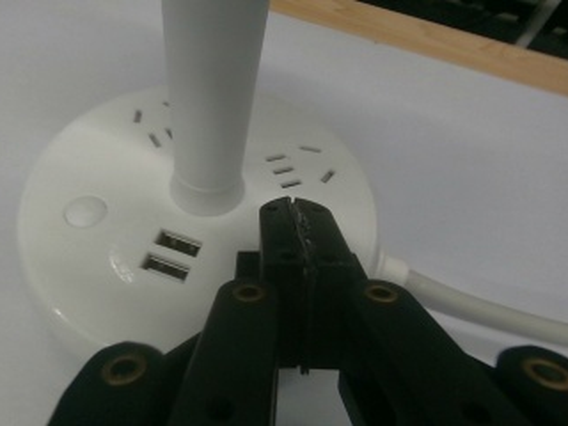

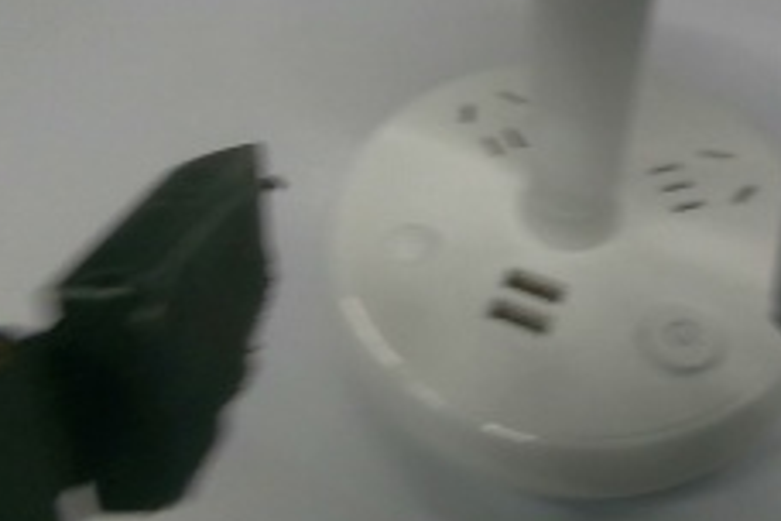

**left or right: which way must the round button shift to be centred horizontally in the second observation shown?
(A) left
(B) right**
(A)

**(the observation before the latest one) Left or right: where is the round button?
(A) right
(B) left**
(B)

